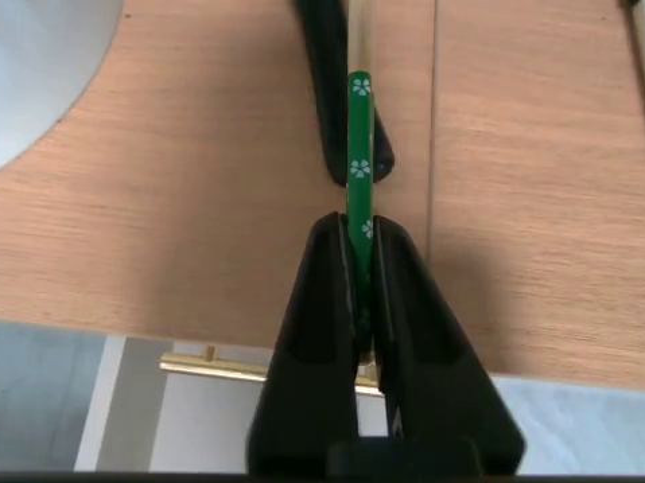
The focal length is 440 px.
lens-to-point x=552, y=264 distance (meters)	0.128
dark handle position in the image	x=326, y=81
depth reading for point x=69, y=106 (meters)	0.144
